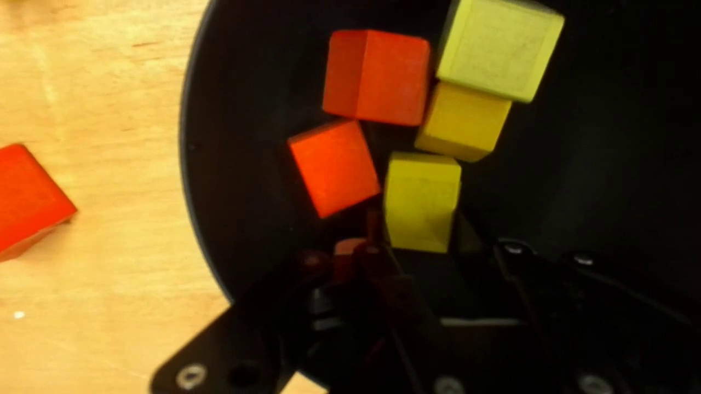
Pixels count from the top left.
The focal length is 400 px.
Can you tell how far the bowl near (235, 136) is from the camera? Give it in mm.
~144 millimetres
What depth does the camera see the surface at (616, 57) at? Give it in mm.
~133 millimetres
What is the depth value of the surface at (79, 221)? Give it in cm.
~19.3 centimetres
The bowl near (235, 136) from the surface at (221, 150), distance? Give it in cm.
~0.8 centimetres
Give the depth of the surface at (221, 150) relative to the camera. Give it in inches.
~5.5 inches
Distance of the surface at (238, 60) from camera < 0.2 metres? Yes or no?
yes
